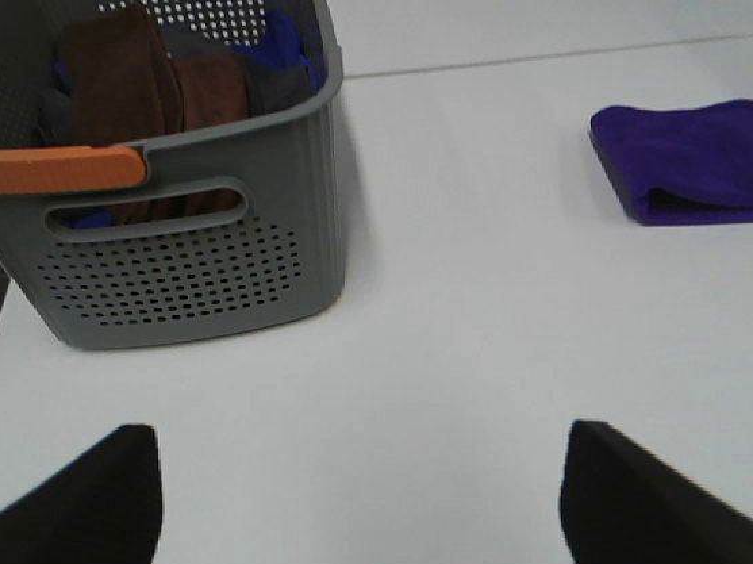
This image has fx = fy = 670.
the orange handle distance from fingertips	12 inches
